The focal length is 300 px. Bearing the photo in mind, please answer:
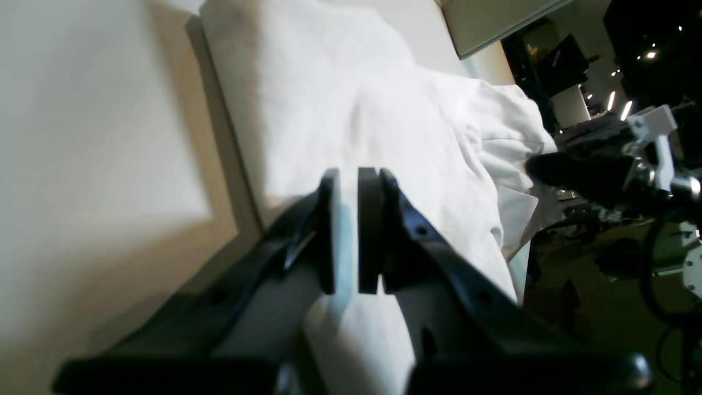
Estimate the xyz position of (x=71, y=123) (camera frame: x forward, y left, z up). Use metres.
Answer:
(0.088, 0.085, 0.023)

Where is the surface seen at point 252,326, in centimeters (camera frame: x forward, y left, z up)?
(6.3, 2.2, -2.7)

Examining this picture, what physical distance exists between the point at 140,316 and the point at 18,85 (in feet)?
0.240

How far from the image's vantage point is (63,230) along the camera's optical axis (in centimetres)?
8.2

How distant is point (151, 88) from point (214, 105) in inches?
0.93

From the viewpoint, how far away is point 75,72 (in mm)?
91

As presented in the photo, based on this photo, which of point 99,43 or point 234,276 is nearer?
point 234,276

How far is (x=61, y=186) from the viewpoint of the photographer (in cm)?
8.3

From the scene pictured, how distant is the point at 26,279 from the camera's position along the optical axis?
74 mm

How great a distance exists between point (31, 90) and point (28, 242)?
4.3 centimetres

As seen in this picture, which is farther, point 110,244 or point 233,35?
point 233,35

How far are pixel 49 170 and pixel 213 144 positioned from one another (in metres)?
0.050

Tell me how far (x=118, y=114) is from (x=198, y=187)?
3.4cm

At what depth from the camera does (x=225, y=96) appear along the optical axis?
0.419 feet

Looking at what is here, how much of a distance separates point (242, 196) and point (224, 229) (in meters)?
0.016

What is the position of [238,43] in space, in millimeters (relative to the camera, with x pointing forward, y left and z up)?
(127, 50, 67)

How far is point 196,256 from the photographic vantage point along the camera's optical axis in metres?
0.104

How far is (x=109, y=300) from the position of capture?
0.278ft

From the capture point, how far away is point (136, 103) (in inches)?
4.05

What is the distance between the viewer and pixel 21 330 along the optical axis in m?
0.071

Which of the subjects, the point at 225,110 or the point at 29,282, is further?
the point at 225,110
